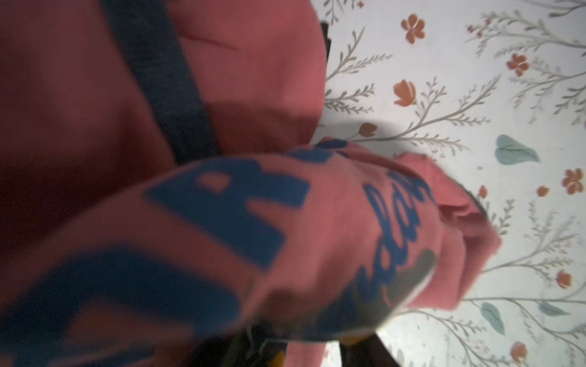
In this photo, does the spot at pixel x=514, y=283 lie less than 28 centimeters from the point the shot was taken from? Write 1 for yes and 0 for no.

1

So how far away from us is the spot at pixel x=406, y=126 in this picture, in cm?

13 centimeters

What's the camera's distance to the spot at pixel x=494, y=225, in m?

0.13 meters

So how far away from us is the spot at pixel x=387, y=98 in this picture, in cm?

13 centimeters

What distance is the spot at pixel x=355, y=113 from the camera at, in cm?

13 centimeters

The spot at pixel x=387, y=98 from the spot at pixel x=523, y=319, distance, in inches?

6 inches

